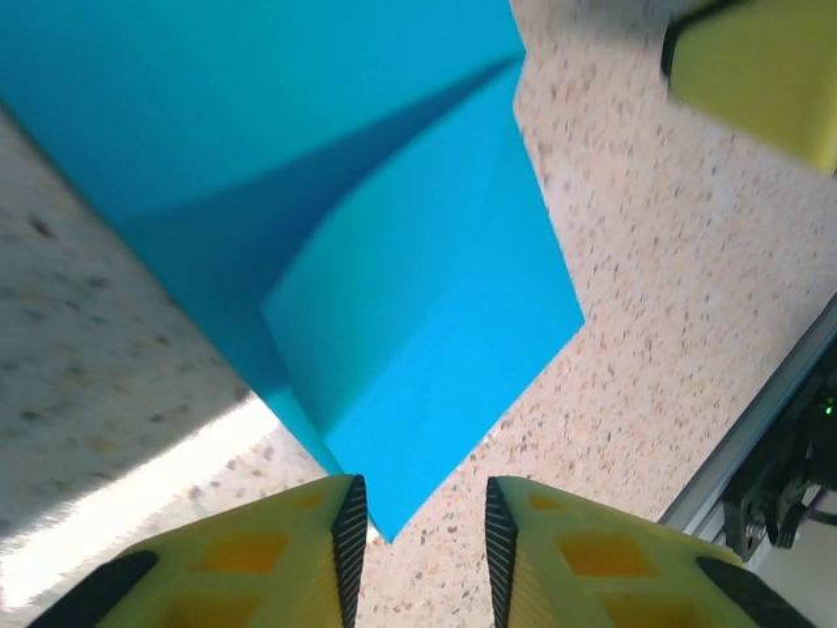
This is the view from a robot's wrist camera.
Prompt: Determine the lateral and vertical displacement of the end effector required to align it with the sharply focused blue paper @ (311, 166) in the gripper's own frame. (in m) Round it.
Response: left by 0.02, then up by 0.05

Prompt: How far to go forward till I'm level with the sharply focused blue paper @ (311, 166)? (in m) Round it.
Response: 0.04

